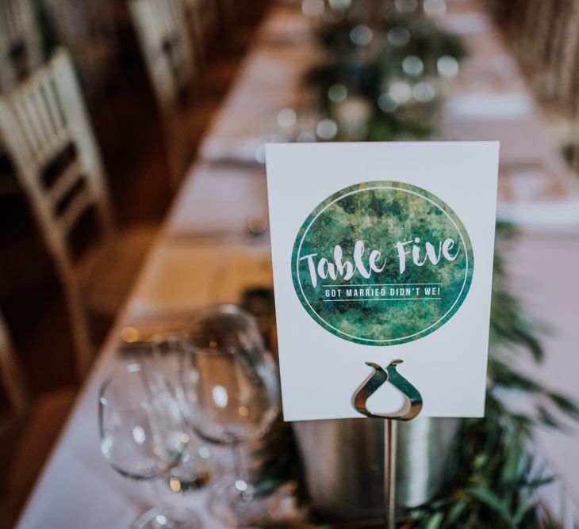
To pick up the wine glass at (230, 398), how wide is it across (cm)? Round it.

8 centimeters.

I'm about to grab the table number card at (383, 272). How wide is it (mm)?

161 millimeters.

